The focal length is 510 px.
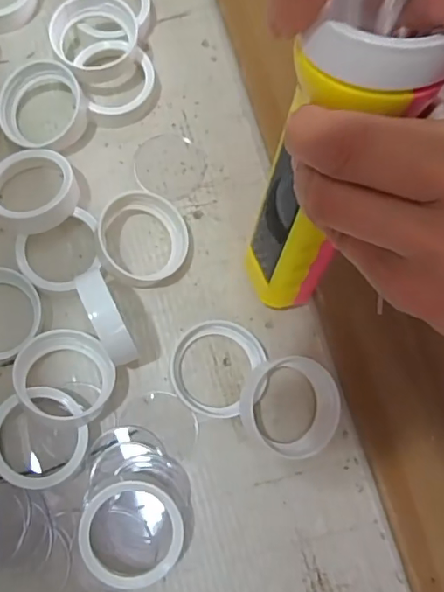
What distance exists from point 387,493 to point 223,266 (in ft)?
0.510

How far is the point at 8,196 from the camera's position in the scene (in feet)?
0.992

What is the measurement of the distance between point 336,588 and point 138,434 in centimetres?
13.1

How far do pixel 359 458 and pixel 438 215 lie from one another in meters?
0.179

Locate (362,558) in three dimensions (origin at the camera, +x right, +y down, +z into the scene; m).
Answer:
(0.071, 0.141, 0.283)

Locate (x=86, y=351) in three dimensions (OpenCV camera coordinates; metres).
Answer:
(-0.079, 0.032, 0.281)

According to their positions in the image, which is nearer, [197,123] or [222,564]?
[222,564]

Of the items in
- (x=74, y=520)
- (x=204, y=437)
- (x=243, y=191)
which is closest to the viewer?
(x=74, y=520)

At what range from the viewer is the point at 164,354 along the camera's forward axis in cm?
29.4

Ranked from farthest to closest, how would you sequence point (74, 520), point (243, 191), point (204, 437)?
point (243, 191) → point (204, 437) → point (74, 520)

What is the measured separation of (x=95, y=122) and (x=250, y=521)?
255 millimetres

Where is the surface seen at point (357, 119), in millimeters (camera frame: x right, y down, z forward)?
(38, -52, 164)

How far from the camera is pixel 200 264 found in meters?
0.311

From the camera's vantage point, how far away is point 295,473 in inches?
11.44

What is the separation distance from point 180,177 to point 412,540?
24.2cm

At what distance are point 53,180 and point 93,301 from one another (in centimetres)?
10.0

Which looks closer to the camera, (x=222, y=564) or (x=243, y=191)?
(x=222, y=564)

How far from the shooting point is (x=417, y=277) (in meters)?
0.166

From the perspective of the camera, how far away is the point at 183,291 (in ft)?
1.004

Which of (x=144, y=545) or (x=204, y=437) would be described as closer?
(x=144, y=545)

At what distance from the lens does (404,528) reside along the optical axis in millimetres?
289

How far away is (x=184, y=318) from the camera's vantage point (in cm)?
30.3

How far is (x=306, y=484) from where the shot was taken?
289mm
